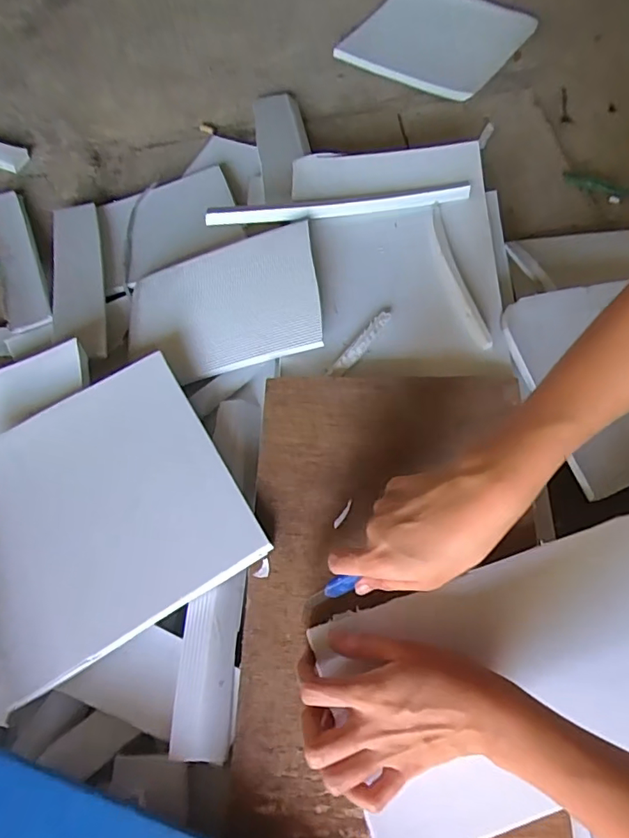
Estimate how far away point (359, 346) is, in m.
0.486
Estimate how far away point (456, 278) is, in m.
0.509
